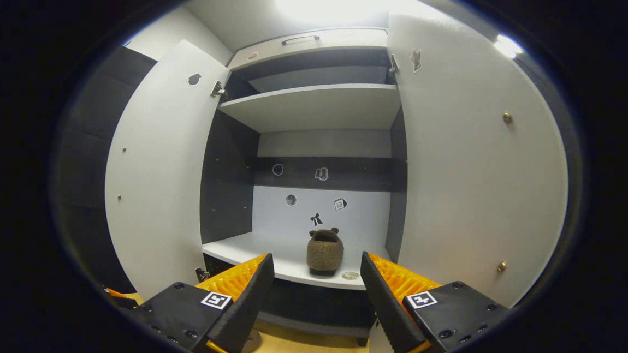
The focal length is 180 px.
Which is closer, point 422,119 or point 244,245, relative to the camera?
point 422,119

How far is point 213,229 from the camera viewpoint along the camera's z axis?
0.424 m

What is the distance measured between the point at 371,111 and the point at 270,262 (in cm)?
45.6

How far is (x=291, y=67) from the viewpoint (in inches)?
17.83

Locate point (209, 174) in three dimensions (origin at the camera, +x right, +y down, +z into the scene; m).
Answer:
(-0.291, -0.010, 0.424)

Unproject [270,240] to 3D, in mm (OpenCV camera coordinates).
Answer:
(-147, 243, 532)

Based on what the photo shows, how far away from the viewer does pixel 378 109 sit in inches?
16.15

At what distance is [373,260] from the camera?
0.121m

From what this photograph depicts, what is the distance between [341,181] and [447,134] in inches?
16.96

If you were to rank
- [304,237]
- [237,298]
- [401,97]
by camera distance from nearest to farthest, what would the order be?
[237,298] < [401,97] < [304,237]

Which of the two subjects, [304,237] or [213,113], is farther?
[304,237]

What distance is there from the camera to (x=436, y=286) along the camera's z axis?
0.219 feet

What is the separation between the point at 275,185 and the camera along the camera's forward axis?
614 mm

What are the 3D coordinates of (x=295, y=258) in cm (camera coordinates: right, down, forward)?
(-5.0, 23.9, 39.7)

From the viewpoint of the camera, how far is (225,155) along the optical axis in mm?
481

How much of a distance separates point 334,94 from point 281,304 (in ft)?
2.120

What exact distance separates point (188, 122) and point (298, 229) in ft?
1.673

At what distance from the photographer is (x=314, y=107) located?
43.9 cm

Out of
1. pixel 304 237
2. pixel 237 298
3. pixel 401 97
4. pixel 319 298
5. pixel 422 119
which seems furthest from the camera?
pixel 304 237

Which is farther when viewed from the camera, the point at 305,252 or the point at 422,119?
the point at 305,252

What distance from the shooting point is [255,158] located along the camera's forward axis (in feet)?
2.094

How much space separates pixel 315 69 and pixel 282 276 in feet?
2.124

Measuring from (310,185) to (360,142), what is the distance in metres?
0.238
